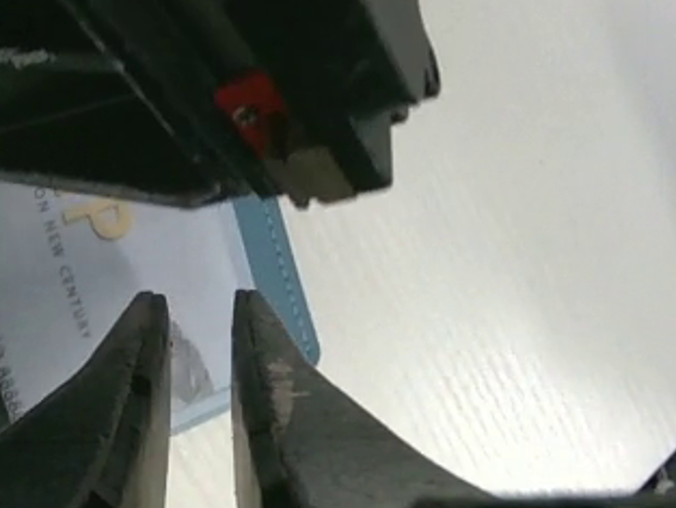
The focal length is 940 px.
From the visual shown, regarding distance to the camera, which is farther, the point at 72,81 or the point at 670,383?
the point at 670,383

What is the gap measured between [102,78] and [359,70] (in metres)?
0.044

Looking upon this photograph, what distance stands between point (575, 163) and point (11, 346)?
155mm

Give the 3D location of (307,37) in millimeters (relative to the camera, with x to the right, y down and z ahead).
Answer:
(-2, -16, 71)

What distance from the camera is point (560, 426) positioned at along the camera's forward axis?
26.2cm

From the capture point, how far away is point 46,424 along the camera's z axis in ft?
0.299

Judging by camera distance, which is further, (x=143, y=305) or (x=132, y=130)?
(x=143, y=305)

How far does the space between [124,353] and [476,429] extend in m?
0.149

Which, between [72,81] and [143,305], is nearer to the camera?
[72,81]

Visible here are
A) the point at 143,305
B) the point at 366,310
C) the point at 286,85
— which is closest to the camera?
the point at 286,85

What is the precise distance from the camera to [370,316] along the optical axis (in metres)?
0.221

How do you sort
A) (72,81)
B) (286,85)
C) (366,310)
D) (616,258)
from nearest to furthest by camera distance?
(286,85)
(72,81)
(366,310)
(616,258)

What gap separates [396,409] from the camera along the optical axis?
0.230 m

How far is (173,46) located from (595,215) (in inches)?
7.69

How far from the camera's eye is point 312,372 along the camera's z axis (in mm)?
109

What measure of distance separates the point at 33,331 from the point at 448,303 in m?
0.107

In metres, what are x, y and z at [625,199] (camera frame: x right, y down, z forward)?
(0.076, -0.015, 0.264)

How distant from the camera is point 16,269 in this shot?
0.160 meters

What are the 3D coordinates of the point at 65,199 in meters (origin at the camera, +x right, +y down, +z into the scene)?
(-0.049, -0.010, 0.164)

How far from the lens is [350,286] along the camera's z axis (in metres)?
0.217

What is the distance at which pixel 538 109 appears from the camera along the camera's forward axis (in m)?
0.242

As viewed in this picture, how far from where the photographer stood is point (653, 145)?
0.268 m

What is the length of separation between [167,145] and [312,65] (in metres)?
0.036
